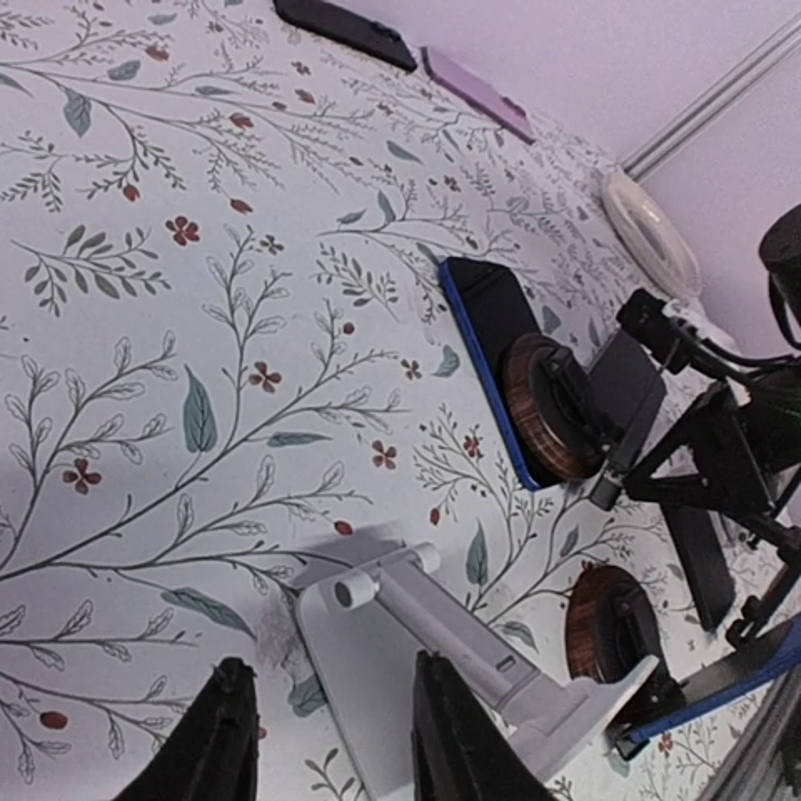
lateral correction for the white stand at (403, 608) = Right.
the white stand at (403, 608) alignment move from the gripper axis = Right by 2.2 centimetres, down by 5.4 centimetres.
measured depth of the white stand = 17.9 centimetres.
